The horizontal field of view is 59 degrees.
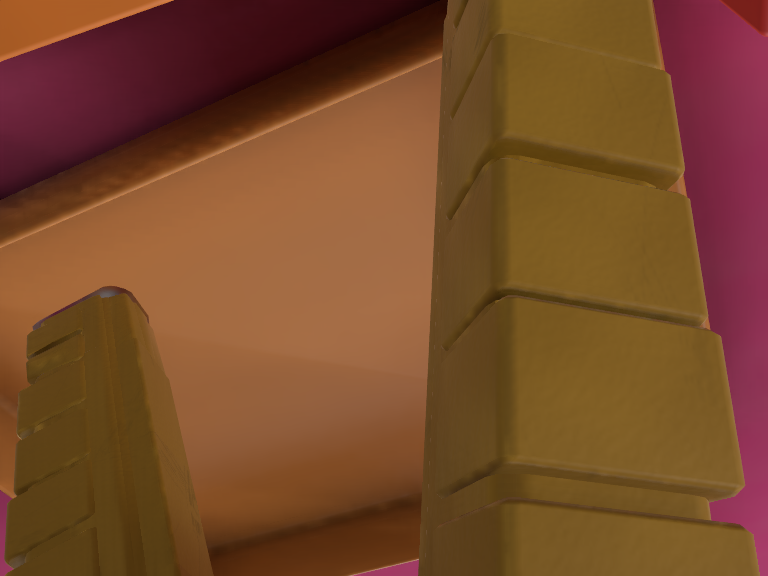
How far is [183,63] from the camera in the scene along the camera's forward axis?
8.98 inches

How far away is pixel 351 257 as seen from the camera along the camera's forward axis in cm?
28.0

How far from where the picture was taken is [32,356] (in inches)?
5.27

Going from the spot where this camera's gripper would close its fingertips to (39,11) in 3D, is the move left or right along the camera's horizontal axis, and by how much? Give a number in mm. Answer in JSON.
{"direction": "left", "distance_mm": 90}

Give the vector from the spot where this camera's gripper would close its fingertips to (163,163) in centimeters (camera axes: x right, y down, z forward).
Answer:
(-7.2, -2.8, 7.1)

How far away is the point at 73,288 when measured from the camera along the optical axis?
28.7 centimetres

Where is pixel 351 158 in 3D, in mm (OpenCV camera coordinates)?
(-12, -48, 250)

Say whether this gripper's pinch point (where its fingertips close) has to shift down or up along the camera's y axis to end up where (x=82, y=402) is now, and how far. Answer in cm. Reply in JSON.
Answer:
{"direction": "down", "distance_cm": 3.1}

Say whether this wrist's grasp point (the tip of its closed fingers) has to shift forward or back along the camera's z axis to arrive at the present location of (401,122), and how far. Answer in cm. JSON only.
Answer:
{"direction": "forward", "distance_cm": 10.0}

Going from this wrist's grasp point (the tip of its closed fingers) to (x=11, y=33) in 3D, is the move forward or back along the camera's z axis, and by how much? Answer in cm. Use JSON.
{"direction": "forward", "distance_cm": 3.5}

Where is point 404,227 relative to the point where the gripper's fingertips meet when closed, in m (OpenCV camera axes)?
(0.006, -0.013, 0.130)

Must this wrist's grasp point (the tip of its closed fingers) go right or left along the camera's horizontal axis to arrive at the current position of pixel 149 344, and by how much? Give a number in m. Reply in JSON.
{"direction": "left", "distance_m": 0.051}

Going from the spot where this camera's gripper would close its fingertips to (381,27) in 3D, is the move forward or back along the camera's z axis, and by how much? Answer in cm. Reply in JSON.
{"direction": "forward", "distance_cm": 7.6}

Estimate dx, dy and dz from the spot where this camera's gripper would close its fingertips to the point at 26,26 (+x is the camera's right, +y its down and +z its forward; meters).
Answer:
(-0.095, -0.057, 0.034)

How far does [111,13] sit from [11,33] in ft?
0.090

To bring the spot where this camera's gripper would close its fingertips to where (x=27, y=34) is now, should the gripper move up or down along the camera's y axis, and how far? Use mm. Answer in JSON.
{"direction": "up", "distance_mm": 55}

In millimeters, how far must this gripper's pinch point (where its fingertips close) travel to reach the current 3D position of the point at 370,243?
135

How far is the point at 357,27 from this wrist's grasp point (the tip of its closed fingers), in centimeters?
11.1
